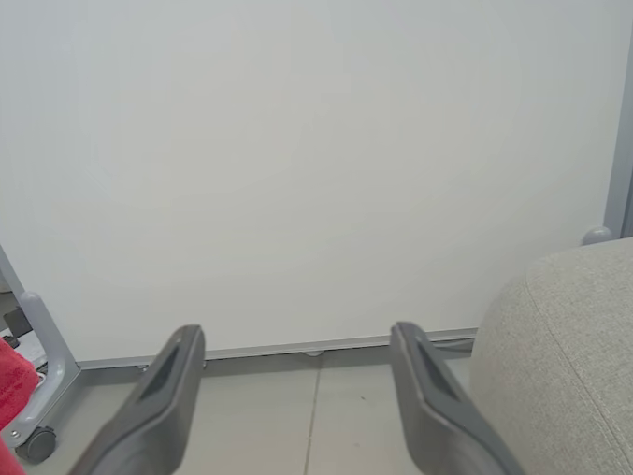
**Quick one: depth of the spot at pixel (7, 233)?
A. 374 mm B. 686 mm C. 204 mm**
B. 686 mm

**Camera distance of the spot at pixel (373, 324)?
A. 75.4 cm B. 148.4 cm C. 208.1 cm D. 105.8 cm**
A. 75.4 cm

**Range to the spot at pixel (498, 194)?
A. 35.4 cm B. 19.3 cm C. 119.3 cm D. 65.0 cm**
D. 65.0 cm

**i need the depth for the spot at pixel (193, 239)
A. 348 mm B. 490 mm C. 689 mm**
C. 689 mm

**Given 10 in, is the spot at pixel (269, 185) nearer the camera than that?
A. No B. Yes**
A. No

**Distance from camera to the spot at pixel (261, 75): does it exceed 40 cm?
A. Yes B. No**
A. Yes

